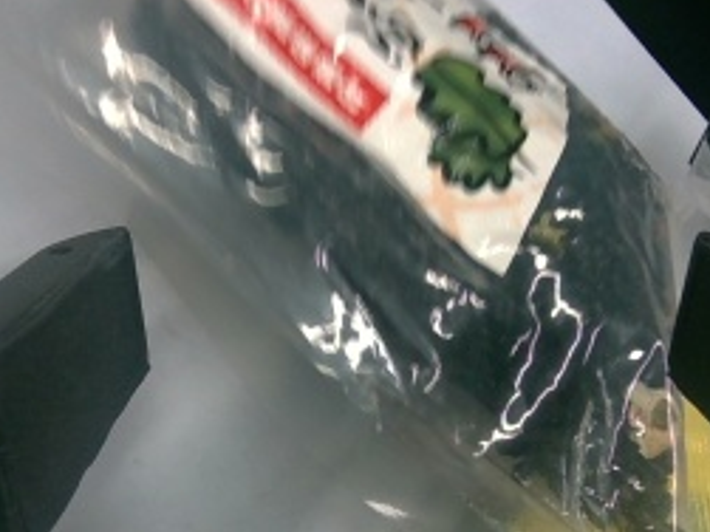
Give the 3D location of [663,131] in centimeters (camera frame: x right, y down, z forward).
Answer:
(16.5, -7.2, 32.6)

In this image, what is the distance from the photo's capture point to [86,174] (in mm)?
109

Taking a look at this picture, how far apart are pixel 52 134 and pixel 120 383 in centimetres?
5.8

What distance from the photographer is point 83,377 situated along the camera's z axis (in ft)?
0.245

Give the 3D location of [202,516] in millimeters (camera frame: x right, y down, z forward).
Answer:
(-26, 42, 103)

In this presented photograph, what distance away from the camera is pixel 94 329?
0.255 feet

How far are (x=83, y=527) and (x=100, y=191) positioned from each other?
55 millimetres

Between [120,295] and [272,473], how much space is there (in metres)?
0.048

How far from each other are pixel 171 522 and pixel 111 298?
41 mm

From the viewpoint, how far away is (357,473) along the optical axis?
0.368 feet

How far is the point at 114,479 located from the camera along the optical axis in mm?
98

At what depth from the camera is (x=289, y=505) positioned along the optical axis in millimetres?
112

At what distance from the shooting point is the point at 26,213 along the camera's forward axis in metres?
0.111

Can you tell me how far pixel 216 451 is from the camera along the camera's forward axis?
0.358 feet

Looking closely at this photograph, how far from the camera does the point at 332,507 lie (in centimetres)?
11.6

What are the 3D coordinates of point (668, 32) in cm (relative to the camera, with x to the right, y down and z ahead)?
(21.9, -16.3, 42.6)
